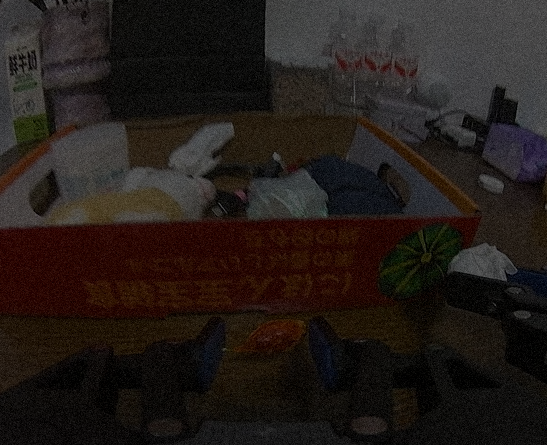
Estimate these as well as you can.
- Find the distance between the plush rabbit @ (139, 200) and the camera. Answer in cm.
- 20.1 centimetres
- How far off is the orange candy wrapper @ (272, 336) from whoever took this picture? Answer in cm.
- 17.6 centimetres
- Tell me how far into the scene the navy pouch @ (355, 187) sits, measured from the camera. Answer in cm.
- 25.5 centimetres
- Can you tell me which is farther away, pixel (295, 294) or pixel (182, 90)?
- pixel (182, 90)
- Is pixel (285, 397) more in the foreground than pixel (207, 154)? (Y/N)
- Y
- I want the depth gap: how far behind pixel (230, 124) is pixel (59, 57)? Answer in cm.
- 8.3 centimetres
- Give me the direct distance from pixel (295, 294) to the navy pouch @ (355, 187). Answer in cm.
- 10.1 centimetres
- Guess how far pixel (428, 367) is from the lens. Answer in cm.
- 8.2 centimetres
